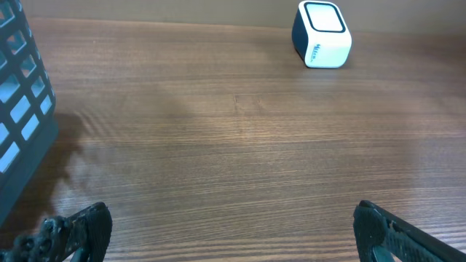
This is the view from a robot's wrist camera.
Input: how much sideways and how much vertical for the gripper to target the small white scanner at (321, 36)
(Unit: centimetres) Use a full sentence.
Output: For a straight-on approach to the small white scanner at (321, 36), shift the end effector 15.9 cm to the right and 3.9 cm up.
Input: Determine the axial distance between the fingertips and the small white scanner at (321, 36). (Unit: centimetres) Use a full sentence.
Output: The forward offset of the small white scanner at (321, 36) from the gripper's fingertips along the tool axis is 39.2 cm.
